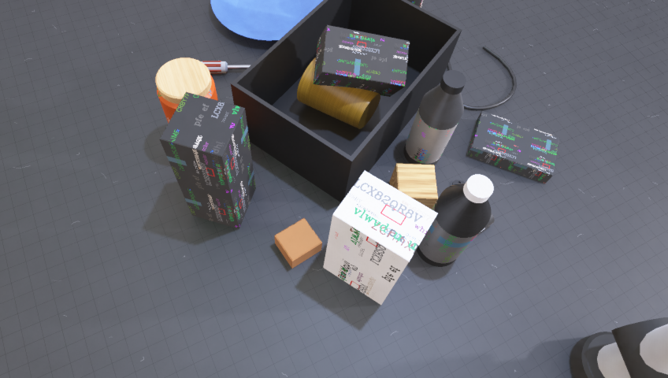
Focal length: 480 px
Find the distance between the box at (375, 236) and the cup at (338, 99).
A) 15.0 centimetres
B) 28.3 centimetres
B

How far from the camera would you say the box at (375, 236) is?
A) 84.8 centimetres
B) 49.7 centimetres
B

which is deeper the cup at (338, 99) or the spot at pixel (442, 5)
A) the spot at pixel (442, 5)
B) the cup at (338, 99)
A

